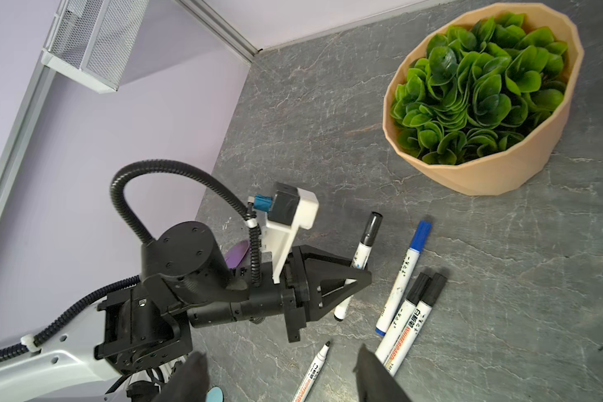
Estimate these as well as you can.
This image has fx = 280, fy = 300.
How far must I push the gripper forward so the fingertips line up with the black cap located at 373,222, in inches? Digits only. -> 8.0
Current distance from fingertips to the pen located at 420,236, in inches? Digits only. -> 11.3
How far must I translate sideways so my jaws align with the black cap located at 373,222, in inches? Digits only. Positive means right. -> 4.1
